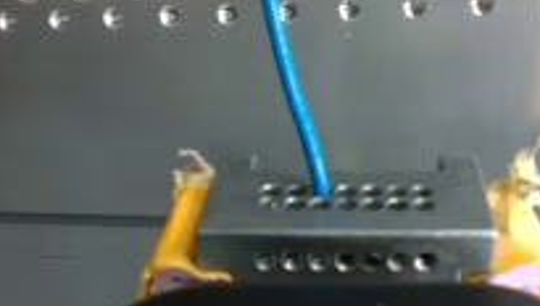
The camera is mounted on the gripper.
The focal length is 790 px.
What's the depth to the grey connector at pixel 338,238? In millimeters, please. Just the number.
110
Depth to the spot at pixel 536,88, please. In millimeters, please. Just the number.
226
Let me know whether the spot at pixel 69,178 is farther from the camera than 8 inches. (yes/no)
Yes.
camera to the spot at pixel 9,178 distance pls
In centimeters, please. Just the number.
29.5
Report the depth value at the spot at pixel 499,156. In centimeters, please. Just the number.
23.4
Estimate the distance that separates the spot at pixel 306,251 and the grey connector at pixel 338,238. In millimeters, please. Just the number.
5
